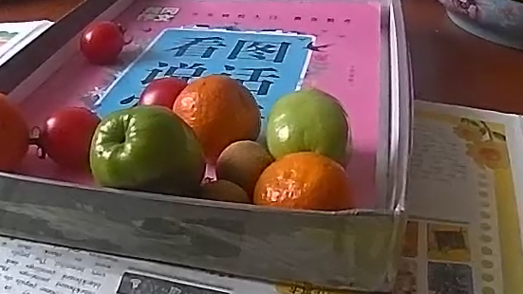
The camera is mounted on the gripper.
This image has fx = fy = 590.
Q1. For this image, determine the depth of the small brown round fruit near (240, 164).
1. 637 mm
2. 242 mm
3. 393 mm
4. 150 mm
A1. 2. 242 mm

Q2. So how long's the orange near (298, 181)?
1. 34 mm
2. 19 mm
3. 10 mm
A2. 1. 34 mm

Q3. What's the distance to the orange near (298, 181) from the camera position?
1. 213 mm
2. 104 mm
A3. 1. 213 mm

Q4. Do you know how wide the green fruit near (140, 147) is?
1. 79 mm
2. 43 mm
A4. 2. 43 mm

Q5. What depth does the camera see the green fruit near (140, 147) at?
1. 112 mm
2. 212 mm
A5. 2. 212 mm

